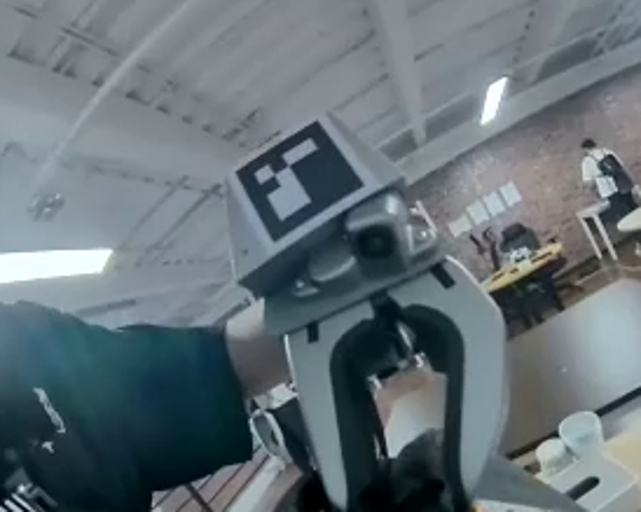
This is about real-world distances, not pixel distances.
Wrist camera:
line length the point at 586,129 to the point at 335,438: 5.56 m
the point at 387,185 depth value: 0.16 m
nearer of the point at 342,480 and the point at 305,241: the point at 342,480
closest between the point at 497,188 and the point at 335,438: the point at 335,438
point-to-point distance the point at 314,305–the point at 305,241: 0.03 m
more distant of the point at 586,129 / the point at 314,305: the point at 586,129
